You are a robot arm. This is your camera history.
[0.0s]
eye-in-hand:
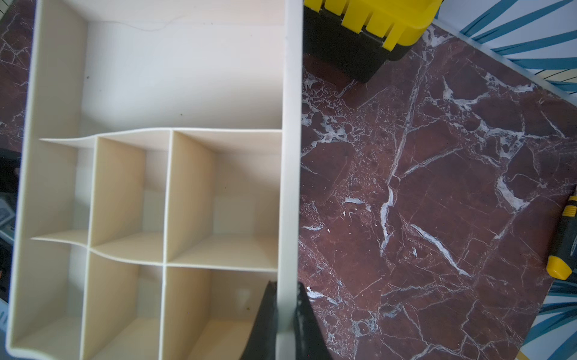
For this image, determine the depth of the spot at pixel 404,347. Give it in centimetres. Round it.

Approx. 35 centimetres.

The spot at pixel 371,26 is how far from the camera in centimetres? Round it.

Approx. 23 centimetres.

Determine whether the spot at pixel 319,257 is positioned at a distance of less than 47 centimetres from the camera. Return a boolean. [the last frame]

True

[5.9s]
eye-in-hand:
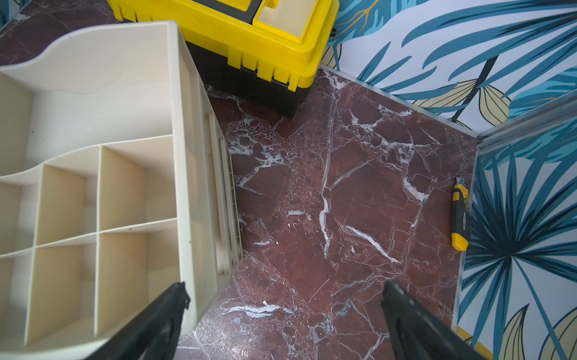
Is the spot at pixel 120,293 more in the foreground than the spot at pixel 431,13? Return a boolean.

True

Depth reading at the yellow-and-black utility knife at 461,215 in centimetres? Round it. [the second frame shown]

Approx. 43 centimetres.

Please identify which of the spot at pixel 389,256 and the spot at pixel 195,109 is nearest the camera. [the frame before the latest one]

The spot at pixel 195,109.

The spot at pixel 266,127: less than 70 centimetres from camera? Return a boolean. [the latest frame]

True

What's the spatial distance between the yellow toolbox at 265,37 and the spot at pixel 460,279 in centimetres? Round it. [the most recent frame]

Approx. 58 centimetres.

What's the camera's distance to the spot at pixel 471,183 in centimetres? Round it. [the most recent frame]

Approx. 48 centimetres.

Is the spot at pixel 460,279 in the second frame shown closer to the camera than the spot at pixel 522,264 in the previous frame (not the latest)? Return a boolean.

False

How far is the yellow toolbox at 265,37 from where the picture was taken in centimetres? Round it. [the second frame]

Approx. 30 centimetres.

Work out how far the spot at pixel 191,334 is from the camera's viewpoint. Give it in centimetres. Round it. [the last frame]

Approx. 35 centimetres.

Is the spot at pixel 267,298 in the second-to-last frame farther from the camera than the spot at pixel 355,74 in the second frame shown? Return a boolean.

False

